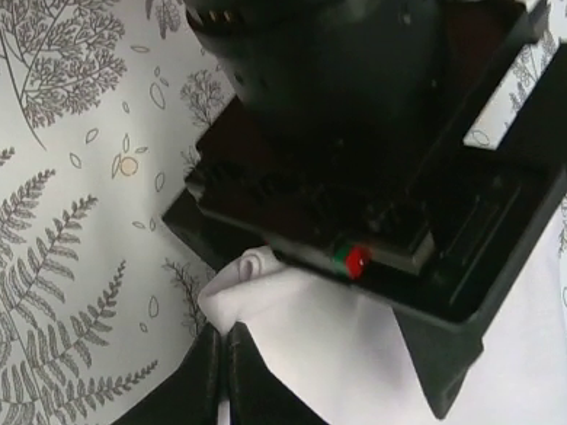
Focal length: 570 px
[request] Seen from the camera, which is farther off, the point at <160, 140> or the point at <474, 322>?
[reply] the point at <160, 140>
[request] Let me check the distance from the point at <160, 140> to the point at <474, 322>.
[reply] 15.4 cm
[request] Distance of the point at <515, 249> relative to the point at <468, 56>?
[reply] 5.2 cm
[request] The point at <242, 350> — depth?
[reply] 12.0 cm
[request] What's the camera depth reading for the point at <515, 249>?
[reply] 13.3 cm
[request] the point at <468, 56> or the point at <6, 192> nearer to camera
[reply] the point at <468, 56>
[request] What's the distance from my viewpoint to the point at <493, 217>?
[reply] 13.9 cm
[request] Measure how far the point at <242, 350> and the point at <493, 217> are from each other.
[reply] 6.7 cm
